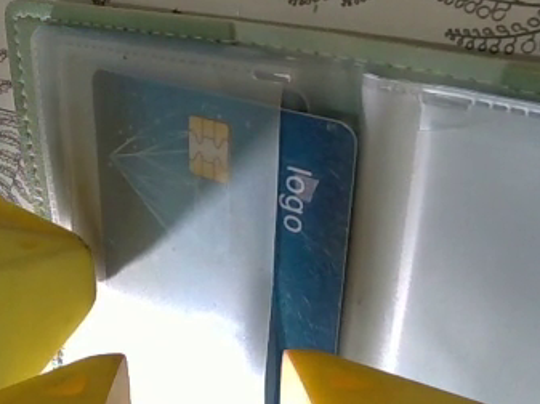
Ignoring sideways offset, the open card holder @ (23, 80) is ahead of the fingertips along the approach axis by 76 mm.
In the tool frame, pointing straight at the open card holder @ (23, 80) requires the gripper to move up.
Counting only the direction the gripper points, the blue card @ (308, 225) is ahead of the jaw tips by 21 mm.
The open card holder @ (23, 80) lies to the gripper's left.
